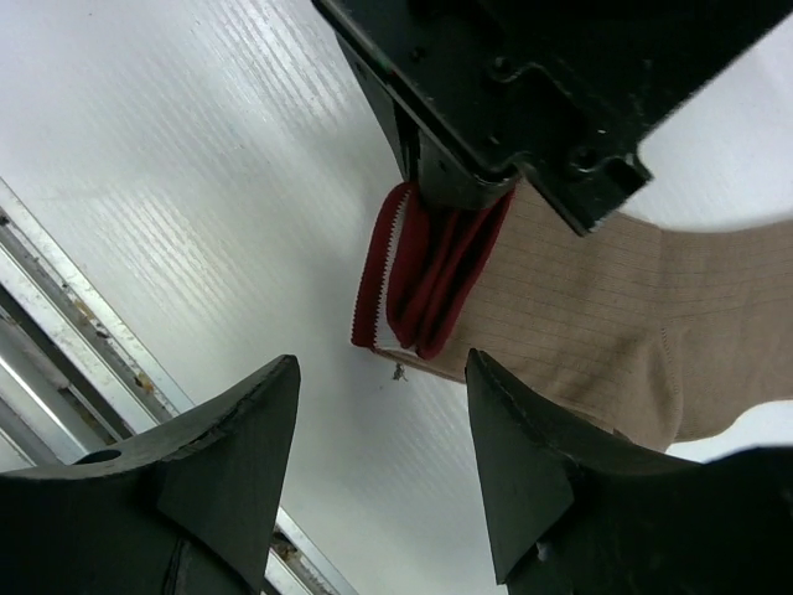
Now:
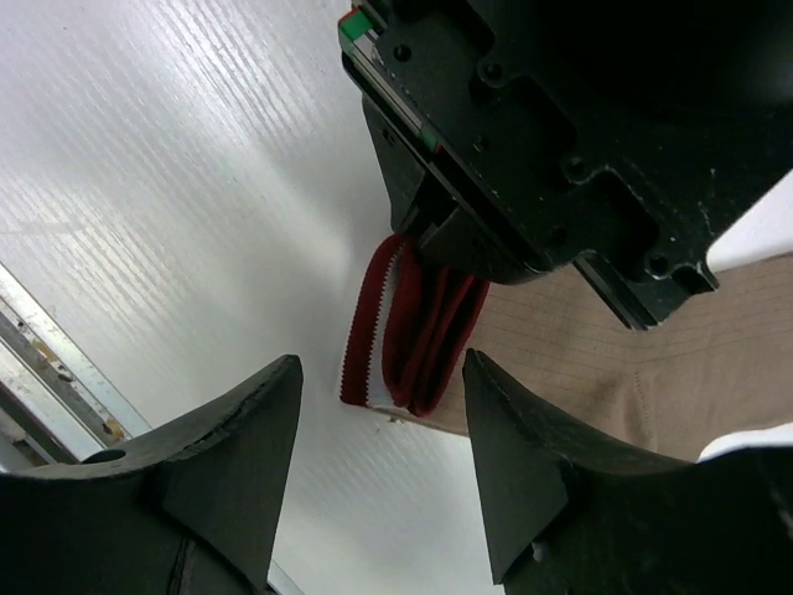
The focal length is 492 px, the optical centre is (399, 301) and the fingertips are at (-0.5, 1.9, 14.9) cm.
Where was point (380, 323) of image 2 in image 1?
[388, 268]
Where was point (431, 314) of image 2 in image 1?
[437, 257]
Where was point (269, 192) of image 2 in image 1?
[275, 156]
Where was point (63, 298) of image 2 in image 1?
[93, 257]
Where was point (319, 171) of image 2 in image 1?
[323, 134]
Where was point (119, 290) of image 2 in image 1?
[140, 250]
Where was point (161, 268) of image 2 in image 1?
[177, 229]
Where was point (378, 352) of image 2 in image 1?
[385, 295]
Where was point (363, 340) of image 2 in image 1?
[373, 285]
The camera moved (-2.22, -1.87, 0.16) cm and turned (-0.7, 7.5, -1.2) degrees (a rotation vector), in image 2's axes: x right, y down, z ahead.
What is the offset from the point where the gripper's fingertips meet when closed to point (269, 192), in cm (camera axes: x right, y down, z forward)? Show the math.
In image 1: (275, 156)
Lens distortion: small
Corrected for the turn = (275, 156) rotated by (0.7, -7.5, 1.2) degrees = (206, 140)
Shift in x = 206 - 269 = -63 px
Pixels from centre = 206 - 399 = -193 px
Depth = (focal length * move right - pixels from centre * move ahead) / shift = (492 * (-2.22) - (-193) * 0.16) / (-63) = (-1092.24 - (-30.88)) / (-63) = -1061.36 / (-63) = 16.8 cm
Right of the camera = (x - centre x) * depth / focal length = (269 - 399) * 16.8 / 492 = -4.4 cm
Down from the camera = (y - centre y) * depth / focal length = (192 - 301) * 16.8 / 492 = -3.7 cm
From the fingertips = (right, down, depth) - fingertips = (-4.4, -3.7, 16.8) - (-0.5, 1.9, 14.9) = (-3.9, -5.6, 1.9) cm
Between the fingers? no
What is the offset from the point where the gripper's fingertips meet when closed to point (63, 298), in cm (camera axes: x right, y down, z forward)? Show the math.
In image 1: (93, 257)
Lens distortion: small
Corrected for the turn = (93, 257) rotated by (0.7, -7.5, 1.2) degrees = (-4, 239)
Shift in x = -4 - 63 = -67 px
Pixels from centre = -4 - 399 = -403 px
Depth = (focal length * move right - pixels from centre * move ahead) / shift = (492 * (-2.22) - (-403) * 0.16) / (-67) = (-1092.24 - (-64.48)) / (-67) = -1027.76 / (-67) = 15.3 cm
Right of the camera ≈ -10.6 cm
Down from the camera ≈ -0.1 cm
From the fingertips = (right, down, depth) - fingertips = (-10.6, -0.1, 15.3) - (-0.5, 1.9, 14.9) = (-10.1, -2.0, 0.4) cm
Between the fingers? no
